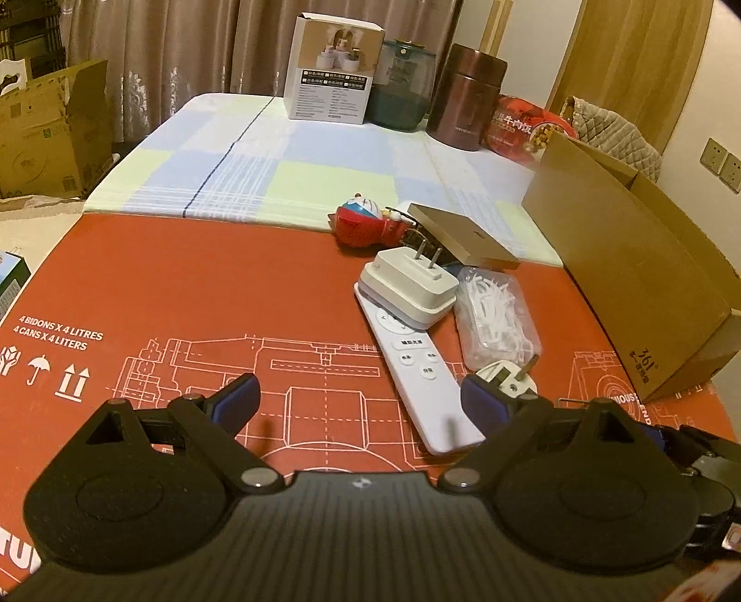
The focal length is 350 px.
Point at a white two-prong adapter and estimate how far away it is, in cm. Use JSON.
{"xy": [405, 289], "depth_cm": 23.4}
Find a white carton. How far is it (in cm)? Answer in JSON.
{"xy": [333, 69], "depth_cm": 47.2}
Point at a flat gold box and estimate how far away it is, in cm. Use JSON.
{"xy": [463, 231], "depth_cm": 30.7}
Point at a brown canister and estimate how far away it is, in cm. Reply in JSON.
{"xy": [463, 97], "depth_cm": 52.3}
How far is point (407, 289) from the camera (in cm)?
23.3
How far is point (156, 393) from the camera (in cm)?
17.5
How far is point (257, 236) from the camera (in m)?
0.30
